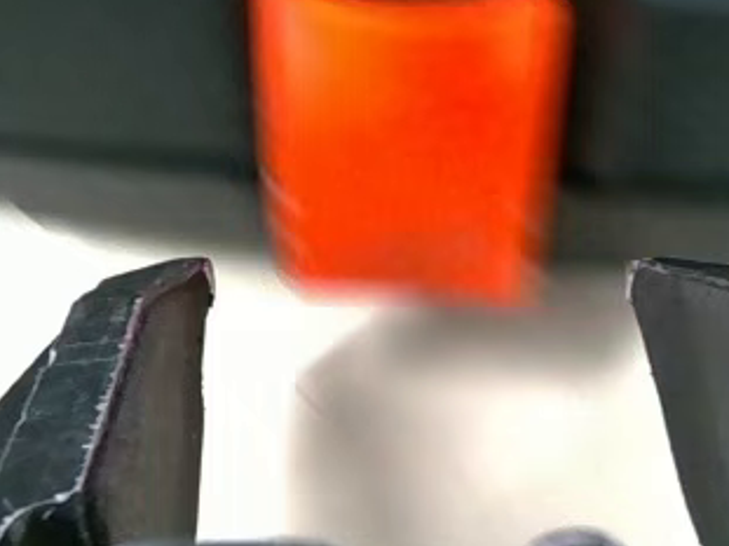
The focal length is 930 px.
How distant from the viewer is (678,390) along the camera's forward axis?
0.098 m

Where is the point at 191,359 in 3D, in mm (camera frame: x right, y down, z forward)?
(-18, 9, 96)

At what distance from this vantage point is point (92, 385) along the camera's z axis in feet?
0.228

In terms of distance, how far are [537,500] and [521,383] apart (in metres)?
0.016

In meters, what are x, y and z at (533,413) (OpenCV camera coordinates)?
(0.022, 0.018, 0.123)

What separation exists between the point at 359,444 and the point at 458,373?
1.7cm

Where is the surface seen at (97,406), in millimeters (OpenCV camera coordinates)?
(-20, 10, 68)

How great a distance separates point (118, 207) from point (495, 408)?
0.194ft

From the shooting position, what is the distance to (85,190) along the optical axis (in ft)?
0.417

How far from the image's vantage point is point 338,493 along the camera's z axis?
0.120 m

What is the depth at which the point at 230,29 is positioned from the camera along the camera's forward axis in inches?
3.75

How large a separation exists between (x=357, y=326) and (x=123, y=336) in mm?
58

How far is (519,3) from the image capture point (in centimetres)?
8.8

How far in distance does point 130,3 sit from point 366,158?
0.029 metres

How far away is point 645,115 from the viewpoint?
0.099 metres

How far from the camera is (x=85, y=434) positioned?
65mm

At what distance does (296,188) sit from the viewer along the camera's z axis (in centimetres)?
10.1
